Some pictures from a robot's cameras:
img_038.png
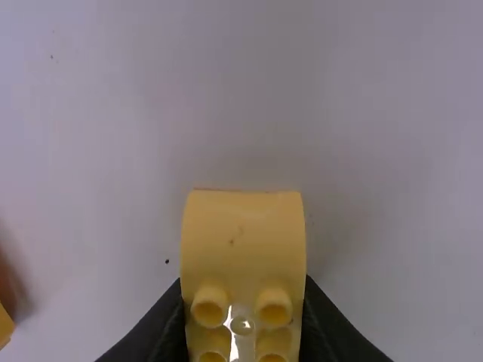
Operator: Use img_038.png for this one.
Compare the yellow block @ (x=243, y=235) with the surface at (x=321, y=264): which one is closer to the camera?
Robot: yellow block @ (x=243, y=235)
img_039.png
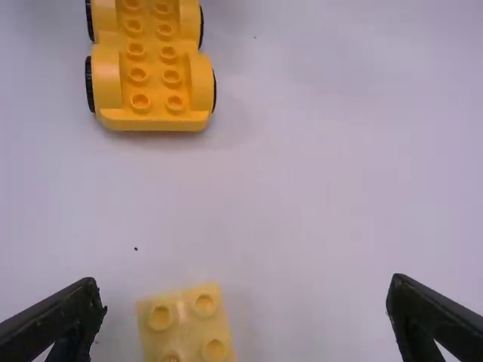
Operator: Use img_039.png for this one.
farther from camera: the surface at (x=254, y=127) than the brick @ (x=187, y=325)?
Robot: Yes.
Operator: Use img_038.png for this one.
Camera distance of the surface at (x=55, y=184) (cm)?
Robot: 9
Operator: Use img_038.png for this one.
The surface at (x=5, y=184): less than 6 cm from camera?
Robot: No.
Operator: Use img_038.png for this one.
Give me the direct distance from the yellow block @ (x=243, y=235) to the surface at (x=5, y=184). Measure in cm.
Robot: 8
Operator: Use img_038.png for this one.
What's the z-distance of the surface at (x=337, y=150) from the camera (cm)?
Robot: 8
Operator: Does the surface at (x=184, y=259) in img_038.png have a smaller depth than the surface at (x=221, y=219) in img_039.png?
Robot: Yes.
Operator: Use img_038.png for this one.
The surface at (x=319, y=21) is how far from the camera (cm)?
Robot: 7
